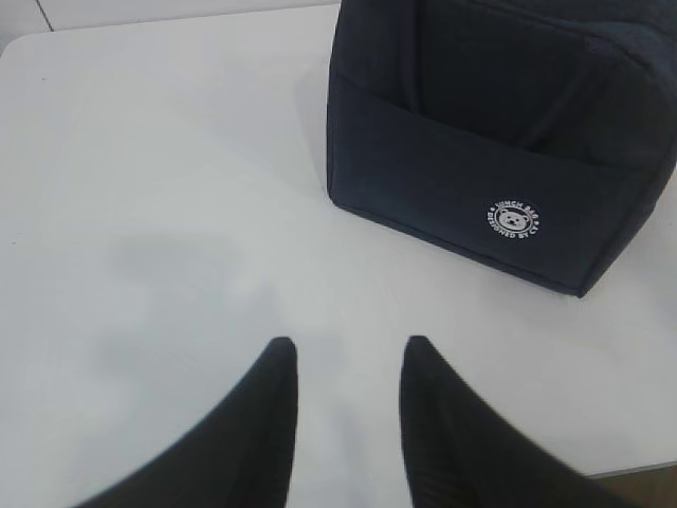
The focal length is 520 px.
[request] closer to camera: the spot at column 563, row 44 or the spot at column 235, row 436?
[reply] spot at column 235, row 436
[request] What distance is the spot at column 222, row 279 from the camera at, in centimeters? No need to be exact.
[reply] 37
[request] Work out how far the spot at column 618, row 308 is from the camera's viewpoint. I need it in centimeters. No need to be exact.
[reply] 35
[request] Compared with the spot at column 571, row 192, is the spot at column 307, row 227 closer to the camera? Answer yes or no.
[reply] no
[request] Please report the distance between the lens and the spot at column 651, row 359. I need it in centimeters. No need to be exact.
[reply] 33
